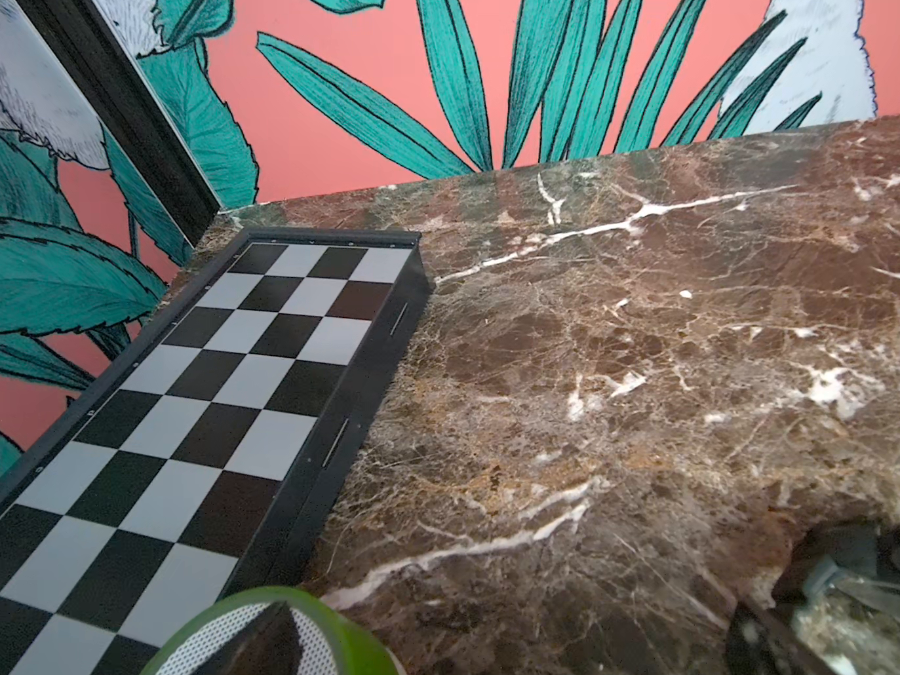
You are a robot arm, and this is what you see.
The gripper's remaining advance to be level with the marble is one hundred fifty millimetres.
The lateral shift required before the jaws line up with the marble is one hundred twenty-one millimetres right.
